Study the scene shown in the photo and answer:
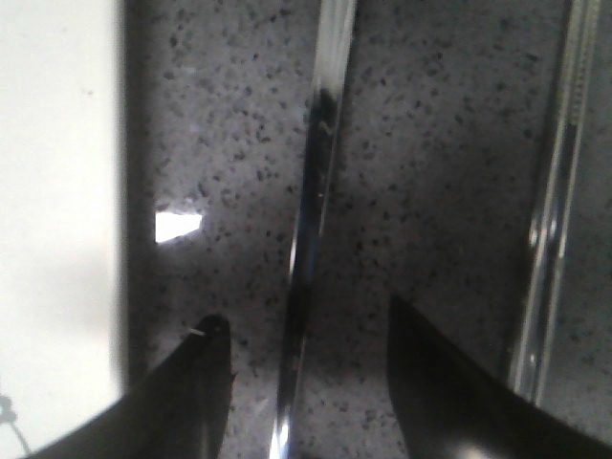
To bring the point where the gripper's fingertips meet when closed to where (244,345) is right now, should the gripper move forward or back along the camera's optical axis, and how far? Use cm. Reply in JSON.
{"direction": "forward", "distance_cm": 2.0}

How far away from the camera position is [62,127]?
0.121 meters

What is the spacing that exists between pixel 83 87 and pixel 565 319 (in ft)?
0.478

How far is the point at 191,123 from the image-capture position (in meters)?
0.123

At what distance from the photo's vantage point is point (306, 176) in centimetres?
12.6

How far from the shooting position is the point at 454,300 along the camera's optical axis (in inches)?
5.31

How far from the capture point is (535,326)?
5.39 inches

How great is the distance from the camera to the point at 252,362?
0.137 m

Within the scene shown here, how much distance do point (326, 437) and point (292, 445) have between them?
0.035 ft

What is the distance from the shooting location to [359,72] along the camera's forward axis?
122 mm

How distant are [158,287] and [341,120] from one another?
6.8 cm

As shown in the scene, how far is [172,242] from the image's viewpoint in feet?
0.424

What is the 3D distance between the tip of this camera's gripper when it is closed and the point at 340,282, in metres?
0.023

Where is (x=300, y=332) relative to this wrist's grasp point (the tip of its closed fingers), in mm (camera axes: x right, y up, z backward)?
(-4, -1, -19)

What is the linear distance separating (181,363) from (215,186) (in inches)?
2.07

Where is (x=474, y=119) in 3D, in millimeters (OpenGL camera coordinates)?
(45, 26, -125)

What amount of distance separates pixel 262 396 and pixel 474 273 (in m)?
0.071

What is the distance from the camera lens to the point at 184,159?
0.125 meters

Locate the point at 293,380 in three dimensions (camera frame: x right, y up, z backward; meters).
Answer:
(-0.003, -0.047, -0.138)

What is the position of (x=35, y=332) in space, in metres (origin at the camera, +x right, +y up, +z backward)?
(-0.074, -0.032, -0.132)

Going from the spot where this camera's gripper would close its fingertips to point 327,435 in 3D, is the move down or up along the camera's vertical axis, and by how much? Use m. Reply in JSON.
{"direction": "down", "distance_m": 0.033}

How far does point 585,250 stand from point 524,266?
1.7 centimetres
